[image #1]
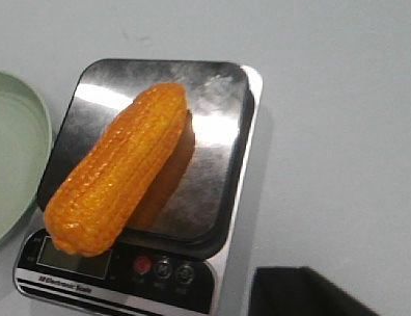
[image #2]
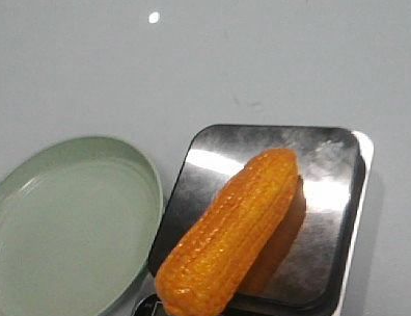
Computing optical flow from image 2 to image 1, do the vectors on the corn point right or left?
Left

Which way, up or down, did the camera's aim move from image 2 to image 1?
Down

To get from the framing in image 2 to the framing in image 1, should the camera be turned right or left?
Right

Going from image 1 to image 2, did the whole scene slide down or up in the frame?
Down

